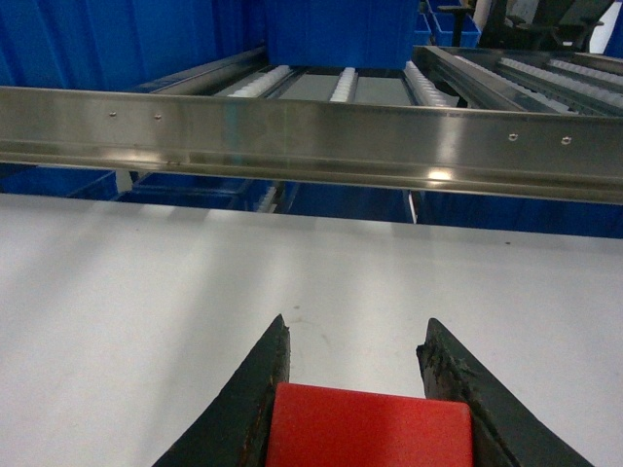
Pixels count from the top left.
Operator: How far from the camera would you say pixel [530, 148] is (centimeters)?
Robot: 43.1 cm
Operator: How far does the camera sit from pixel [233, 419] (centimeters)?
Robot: 6.4 cm
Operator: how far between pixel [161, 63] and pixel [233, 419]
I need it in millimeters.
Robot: 658 mm
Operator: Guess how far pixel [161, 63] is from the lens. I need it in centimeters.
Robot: 59.7 cm
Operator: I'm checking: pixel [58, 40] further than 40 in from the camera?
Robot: no
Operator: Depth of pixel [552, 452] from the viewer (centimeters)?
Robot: 6.1 cm
